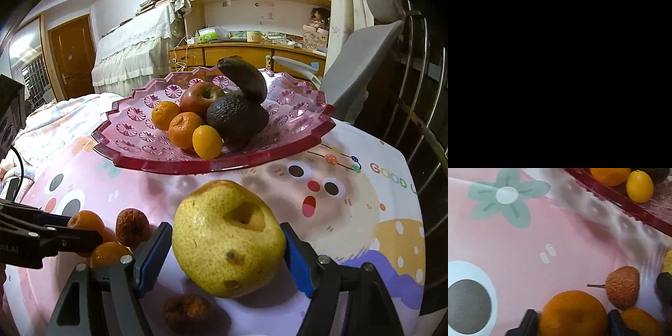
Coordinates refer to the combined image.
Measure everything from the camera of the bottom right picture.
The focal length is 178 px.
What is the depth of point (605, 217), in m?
0.17
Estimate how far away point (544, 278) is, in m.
0.14
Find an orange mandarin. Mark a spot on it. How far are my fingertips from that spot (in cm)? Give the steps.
Where the fingertips would meet: at (569, 316), depth ≈ 13.1 cm
Orange mandarin: at (573, 323), depth ≈ 10.1 cm
Forward = object depth - fingertip depth = 10.1 - 13.1 = -3.0 cm
Right of the fingertips ≈ 0.2 cm
Down from the fingertips ≈ -0.3 cm
Straight-line distance = √(forward² + right² + down²) = √((-3.0)² + 0.2² + (-0.3)²) = 3.0 cm
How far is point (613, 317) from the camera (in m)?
0.11
